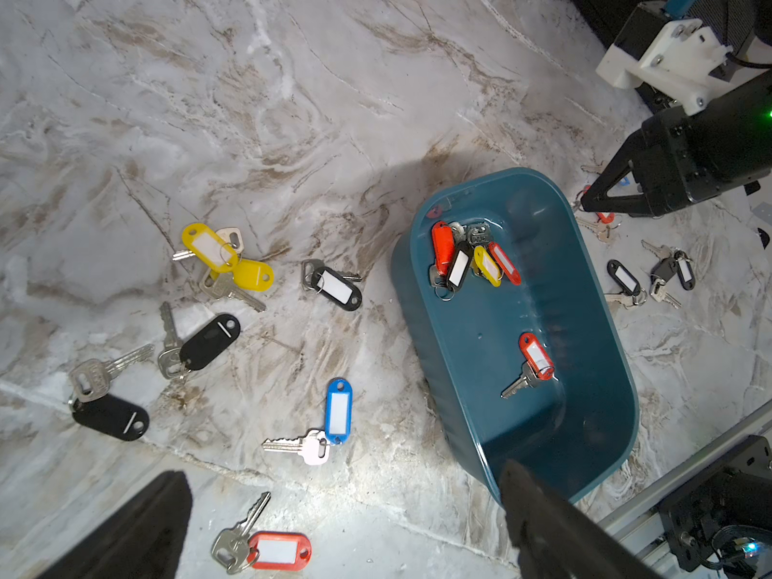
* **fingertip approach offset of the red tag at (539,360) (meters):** 0.201
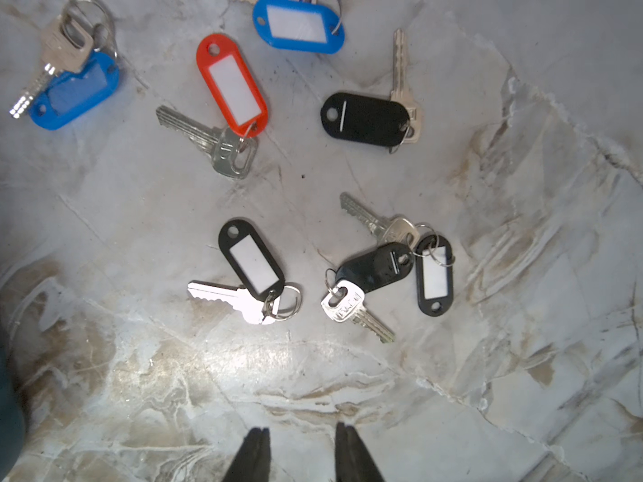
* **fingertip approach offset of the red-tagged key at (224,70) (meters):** 0.116
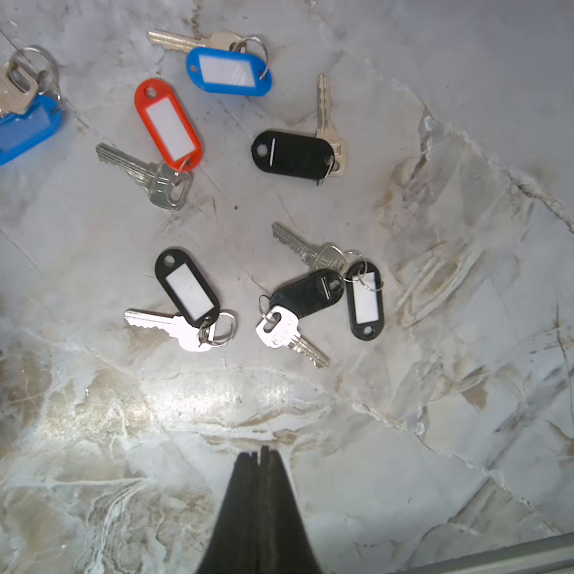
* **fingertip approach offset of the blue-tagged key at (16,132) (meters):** 0.118
